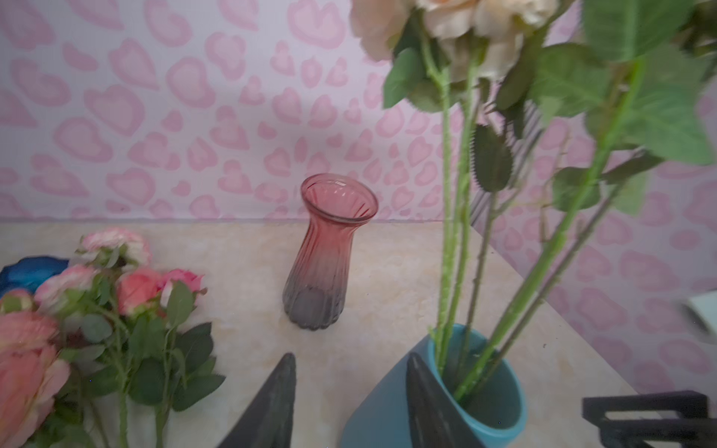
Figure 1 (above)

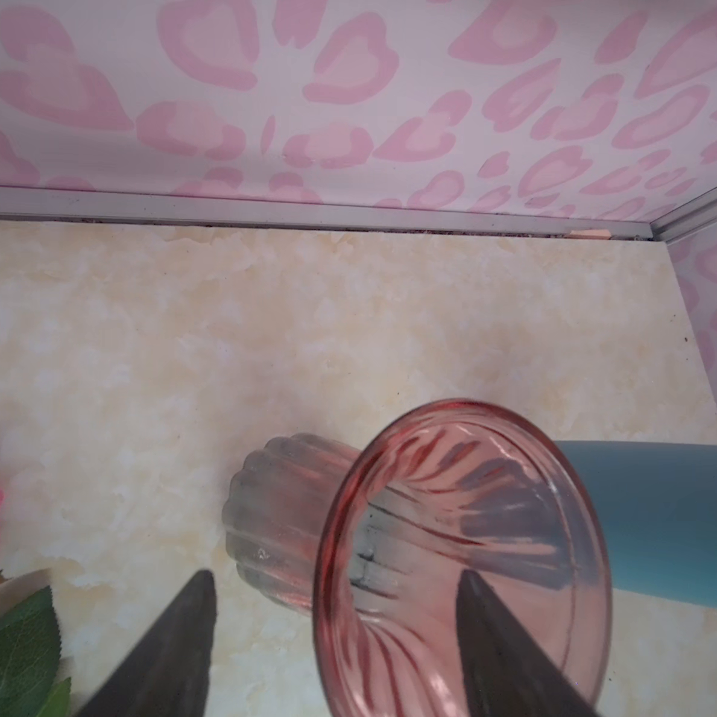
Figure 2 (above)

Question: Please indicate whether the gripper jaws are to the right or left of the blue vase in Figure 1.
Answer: Left.

